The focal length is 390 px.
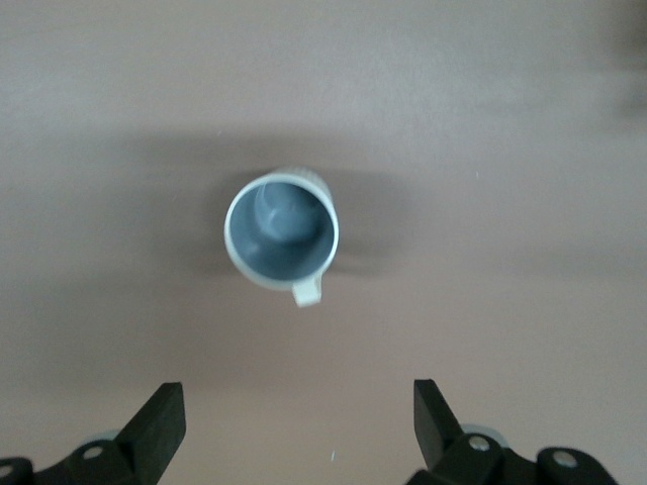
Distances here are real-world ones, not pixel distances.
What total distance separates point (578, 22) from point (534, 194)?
143mm

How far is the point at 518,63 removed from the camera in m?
0.328

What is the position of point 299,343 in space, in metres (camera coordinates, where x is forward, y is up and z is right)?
(0.408, -0.103, -0.027)

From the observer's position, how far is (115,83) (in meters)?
0.334

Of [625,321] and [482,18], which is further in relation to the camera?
[625,321]

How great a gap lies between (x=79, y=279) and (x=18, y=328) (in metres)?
0.093

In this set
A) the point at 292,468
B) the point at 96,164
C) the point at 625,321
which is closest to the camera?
the point at 96,164

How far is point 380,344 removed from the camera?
40.8 cm

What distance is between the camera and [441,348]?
0.408 metres

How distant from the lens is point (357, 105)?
33.9 cm

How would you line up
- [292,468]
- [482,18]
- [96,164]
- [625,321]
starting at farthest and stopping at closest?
[292,468] → [625,321] → [96,164] → [482,18]

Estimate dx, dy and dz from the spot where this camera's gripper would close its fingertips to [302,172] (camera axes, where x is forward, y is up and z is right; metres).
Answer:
(0.182, 0.123, -0.010)

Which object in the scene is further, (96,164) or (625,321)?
(625,321)

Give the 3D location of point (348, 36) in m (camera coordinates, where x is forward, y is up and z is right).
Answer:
(0.323, 0.172, 0.018)

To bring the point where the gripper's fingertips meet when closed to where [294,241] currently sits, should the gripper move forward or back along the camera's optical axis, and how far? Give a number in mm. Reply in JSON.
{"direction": "forward", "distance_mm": 205}

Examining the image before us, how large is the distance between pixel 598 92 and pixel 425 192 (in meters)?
0.168

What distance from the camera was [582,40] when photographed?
322 mm

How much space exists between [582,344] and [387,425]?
0.226 metres

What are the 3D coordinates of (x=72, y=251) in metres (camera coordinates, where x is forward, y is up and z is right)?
(0.379, -0.007, -0.248)

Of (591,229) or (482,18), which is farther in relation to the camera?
(591,229)

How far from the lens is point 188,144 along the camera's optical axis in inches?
13.76

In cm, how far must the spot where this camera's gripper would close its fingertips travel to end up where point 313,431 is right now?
31.7

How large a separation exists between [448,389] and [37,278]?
44.1 centimetres

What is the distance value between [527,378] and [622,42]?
1.076 ft

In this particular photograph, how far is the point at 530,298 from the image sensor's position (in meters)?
0.391

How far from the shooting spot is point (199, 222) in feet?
1.215

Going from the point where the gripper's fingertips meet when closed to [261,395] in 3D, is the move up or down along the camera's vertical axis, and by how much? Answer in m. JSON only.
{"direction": "down", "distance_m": 0.106}
